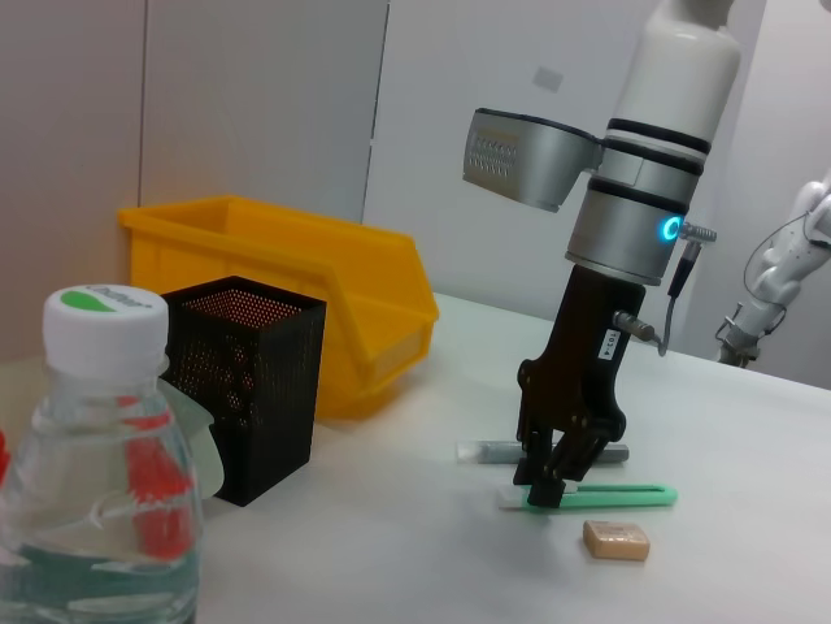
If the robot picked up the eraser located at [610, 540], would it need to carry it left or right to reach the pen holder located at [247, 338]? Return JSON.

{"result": "left"}

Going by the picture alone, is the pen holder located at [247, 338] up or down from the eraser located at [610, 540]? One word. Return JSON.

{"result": "up"}

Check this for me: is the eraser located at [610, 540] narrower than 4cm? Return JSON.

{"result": true}

